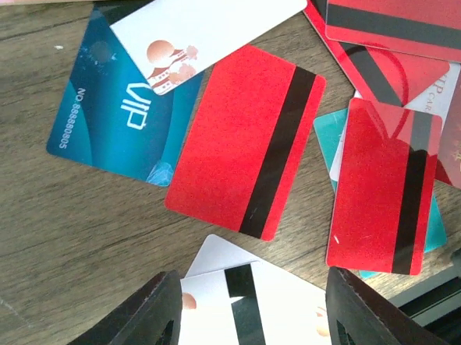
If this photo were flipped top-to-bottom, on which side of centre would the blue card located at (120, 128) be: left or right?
Left
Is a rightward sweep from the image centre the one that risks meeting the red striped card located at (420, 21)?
Yes
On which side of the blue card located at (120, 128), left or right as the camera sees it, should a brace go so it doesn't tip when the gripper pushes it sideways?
Left
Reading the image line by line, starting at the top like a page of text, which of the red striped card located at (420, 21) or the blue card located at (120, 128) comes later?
The blue card
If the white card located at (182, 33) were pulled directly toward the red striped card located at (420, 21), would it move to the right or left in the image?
Right
